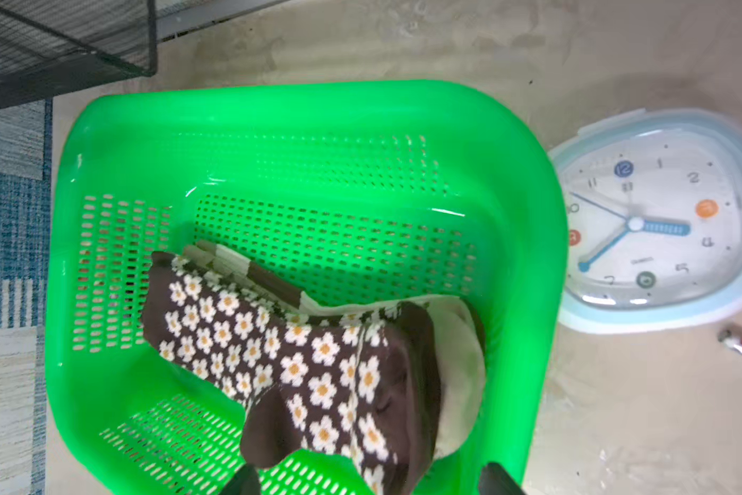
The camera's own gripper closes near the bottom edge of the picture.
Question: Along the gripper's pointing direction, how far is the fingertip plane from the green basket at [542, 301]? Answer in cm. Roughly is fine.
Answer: 6 cm.

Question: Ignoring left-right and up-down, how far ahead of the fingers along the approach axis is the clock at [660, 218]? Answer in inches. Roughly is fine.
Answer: 4 in.

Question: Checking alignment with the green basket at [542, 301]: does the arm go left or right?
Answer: Right.

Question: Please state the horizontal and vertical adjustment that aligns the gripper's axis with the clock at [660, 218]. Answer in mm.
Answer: 135 mm to the right; 39 mm up.

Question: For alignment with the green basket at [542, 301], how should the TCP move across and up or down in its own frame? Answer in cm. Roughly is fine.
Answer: 7 cm to the right; 2 cm up.

